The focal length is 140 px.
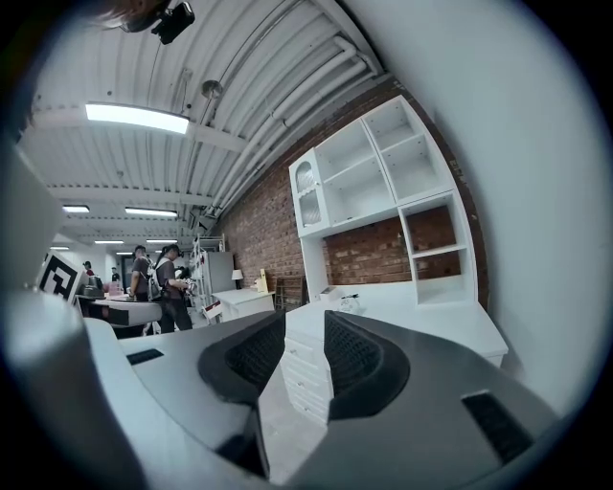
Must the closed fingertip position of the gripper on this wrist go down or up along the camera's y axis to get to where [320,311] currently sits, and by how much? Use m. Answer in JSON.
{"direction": "down", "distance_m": 0.362}

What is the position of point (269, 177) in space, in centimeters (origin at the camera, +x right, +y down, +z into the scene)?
(-53.2, -95.7, 198.9)

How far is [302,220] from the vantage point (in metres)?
1.086

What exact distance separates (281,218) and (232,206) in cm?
192.7

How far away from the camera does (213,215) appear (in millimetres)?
3248

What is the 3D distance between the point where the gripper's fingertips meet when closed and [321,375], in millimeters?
686

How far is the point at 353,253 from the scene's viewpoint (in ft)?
3.719

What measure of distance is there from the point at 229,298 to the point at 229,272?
102.4 cm

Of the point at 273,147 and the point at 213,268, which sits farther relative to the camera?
the point at 213,268

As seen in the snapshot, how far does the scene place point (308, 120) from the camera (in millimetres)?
1284

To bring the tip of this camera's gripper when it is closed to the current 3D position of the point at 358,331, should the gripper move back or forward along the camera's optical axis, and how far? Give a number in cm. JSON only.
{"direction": "back", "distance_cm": 3.6}

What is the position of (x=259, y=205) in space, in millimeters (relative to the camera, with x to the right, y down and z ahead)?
(-735, -587, 2178)

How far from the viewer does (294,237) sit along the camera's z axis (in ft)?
5.308

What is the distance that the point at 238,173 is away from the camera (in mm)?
2148

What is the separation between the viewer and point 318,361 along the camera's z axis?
0.530 meters

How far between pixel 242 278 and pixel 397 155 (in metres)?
2.827

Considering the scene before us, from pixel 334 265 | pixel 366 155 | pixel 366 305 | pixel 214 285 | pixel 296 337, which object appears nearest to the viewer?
pixel 296 337

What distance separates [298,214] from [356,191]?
483 millimetres

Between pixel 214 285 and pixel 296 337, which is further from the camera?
pixel 214 285

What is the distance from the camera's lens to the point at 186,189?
8.190ft

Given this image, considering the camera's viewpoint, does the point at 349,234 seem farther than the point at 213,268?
No

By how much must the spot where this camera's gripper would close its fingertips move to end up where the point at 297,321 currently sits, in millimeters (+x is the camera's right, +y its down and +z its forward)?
(-39, 373, 621)

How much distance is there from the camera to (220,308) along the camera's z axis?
6.404 feet

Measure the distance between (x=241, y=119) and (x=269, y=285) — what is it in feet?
7.451

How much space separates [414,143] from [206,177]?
321.2 cm

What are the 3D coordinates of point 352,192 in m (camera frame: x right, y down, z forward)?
(0.363, -0.385, 1.057)

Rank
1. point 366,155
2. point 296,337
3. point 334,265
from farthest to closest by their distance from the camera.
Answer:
1. point 334,265
2. point 366,155
3. point 296,337
